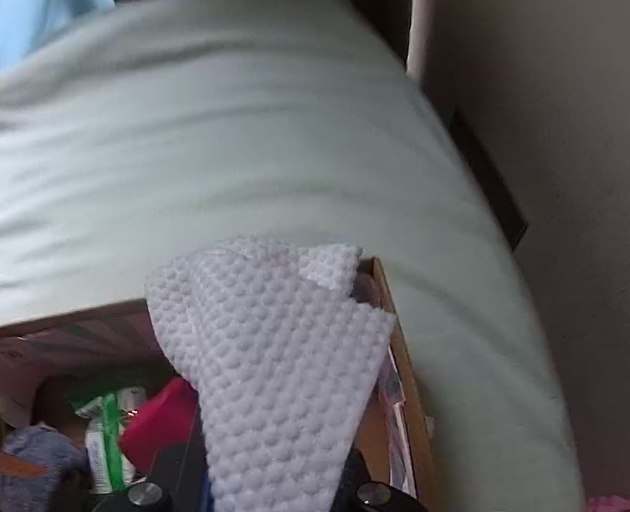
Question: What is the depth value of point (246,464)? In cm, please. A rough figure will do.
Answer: Approximately 8 cm.

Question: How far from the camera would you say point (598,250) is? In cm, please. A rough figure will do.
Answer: Approximately 43 cm.

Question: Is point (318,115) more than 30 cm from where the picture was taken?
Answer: Yes.

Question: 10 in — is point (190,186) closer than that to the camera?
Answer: No.

